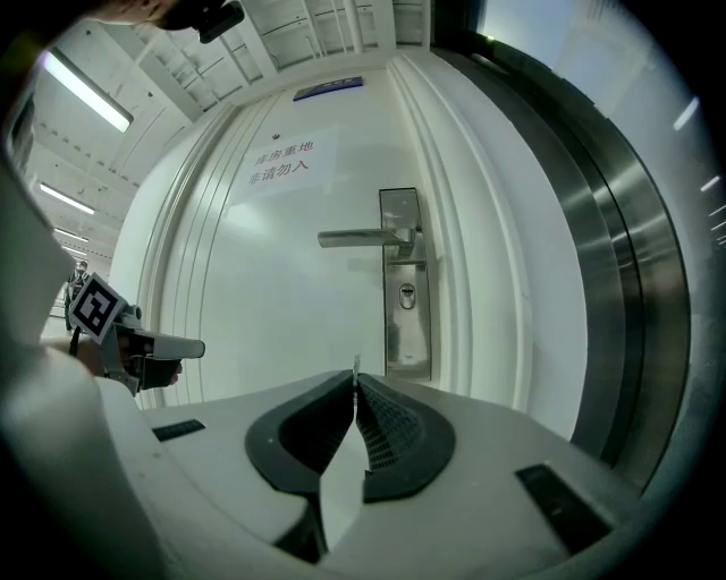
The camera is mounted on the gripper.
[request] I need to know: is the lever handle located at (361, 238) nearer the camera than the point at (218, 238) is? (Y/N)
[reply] Y.
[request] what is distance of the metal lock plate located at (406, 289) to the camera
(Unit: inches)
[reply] Roughly 10.2 in.
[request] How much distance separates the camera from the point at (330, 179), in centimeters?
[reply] Roughly 33.8 cm.
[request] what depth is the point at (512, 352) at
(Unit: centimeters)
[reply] Roughly 17.6 cm.
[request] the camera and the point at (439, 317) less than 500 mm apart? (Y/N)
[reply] Y.
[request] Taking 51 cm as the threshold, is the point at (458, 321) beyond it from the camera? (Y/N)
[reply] N.
